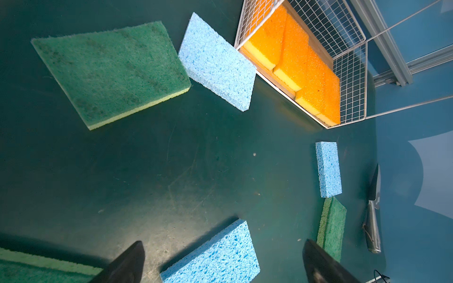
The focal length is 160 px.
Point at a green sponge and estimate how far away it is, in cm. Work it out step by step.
Location: (118, 71)
Edges: (60, 85), (170, 41)
Span in pixels = √((170 − 60)² + (85 − 41)²) = 118 px
True span ≈ 11.0 cm
Depth = focal length × true span / span in pixels = 160 × 11.0 / 118 = 14.9 cm
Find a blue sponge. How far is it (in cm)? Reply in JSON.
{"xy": [216, 65], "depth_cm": 21.7}
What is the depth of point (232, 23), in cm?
25.8
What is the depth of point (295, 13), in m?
0.34
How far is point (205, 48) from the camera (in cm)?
21.0
